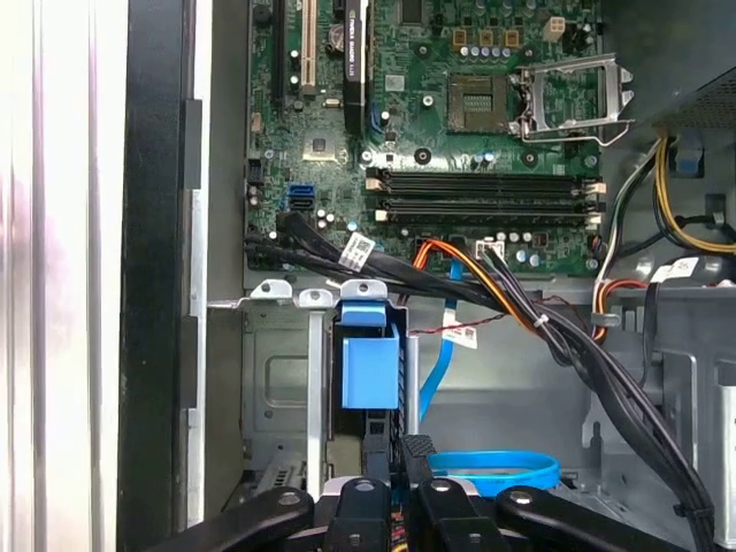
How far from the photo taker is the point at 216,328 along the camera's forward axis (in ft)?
0.843

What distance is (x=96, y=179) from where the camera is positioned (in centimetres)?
32.5

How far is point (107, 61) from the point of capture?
32.6 cm

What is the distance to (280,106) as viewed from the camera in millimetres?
309

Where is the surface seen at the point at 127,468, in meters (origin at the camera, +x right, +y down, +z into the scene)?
(-0.078, 0.062, 0.149)

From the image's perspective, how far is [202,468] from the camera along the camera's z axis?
0.518 feet

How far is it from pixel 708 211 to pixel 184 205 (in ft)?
1.167

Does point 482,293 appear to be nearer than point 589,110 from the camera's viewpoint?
Yes

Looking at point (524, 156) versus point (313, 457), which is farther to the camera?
point (524, 156)

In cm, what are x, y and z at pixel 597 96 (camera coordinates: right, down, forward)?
(16.2, -12.9, 31.5)

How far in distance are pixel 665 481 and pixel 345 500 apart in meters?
0.176

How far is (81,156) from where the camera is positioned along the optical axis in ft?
1.065

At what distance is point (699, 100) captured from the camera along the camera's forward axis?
250 mm

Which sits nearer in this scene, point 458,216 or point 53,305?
point 458,216

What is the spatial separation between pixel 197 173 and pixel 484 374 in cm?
24.6

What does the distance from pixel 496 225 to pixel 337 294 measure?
170mm

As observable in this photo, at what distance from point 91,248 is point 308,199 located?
16.3 centimetres

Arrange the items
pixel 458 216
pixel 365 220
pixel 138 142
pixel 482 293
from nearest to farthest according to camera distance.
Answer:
pixel 138 142 → pixel 482 293 → pixel 458 216 → pixel 365 220

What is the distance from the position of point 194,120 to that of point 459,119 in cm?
20.7

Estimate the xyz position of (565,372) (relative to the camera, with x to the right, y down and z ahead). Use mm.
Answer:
(145, 66, 329)

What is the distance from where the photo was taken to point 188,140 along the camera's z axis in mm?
156

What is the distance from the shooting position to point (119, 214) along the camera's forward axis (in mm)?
325

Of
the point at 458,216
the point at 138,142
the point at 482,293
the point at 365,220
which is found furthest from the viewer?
the point at 365,220
